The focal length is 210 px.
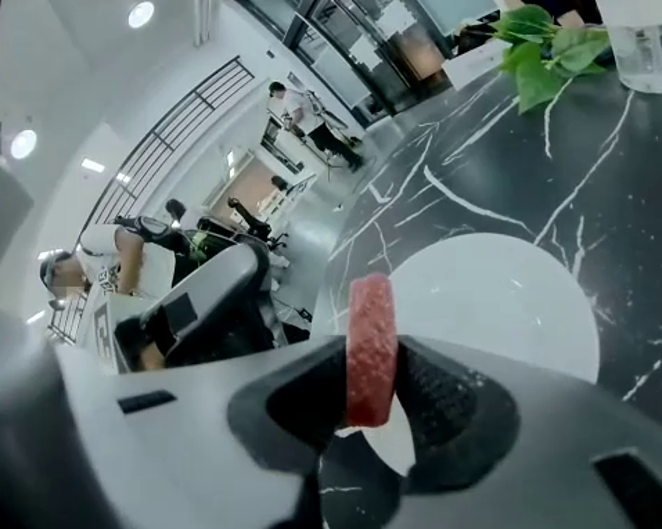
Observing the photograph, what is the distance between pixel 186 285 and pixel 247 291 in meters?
0.04

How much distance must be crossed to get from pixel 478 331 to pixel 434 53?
12.338 ft

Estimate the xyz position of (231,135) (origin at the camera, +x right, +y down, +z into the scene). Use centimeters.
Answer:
(-234.3, -278.6, 406.0)

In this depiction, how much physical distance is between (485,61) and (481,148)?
2.58 m

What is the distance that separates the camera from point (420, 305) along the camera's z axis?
0.14m

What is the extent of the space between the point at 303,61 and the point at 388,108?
2095mm

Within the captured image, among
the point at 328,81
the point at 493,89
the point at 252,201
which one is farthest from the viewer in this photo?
the point at 252,201

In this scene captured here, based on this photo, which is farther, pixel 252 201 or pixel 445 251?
pixel 252 201

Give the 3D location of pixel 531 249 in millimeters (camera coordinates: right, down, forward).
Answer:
(119, -5, 91)

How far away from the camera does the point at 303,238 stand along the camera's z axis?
2929 mm

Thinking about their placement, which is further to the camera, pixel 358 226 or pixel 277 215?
pixel 277 215

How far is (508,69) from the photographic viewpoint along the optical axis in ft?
0.44

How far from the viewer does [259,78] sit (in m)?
3.62

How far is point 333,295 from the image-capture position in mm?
256

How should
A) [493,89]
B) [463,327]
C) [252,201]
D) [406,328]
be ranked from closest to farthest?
[463,327] → [406,328] → [493,89] → [252,201]

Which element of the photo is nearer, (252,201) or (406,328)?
(406,328)

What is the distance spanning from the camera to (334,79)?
10.719 feet

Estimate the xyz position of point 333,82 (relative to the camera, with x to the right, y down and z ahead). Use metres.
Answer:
(-0.118, -3.694, 3.355)

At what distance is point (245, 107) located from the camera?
3.71 m

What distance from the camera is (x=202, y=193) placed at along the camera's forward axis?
445.6cm

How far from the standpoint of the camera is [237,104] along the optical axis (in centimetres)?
365.7

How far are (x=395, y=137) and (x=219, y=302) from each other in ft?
10.50

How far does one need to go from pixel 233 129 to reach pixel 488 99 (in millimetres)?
5201
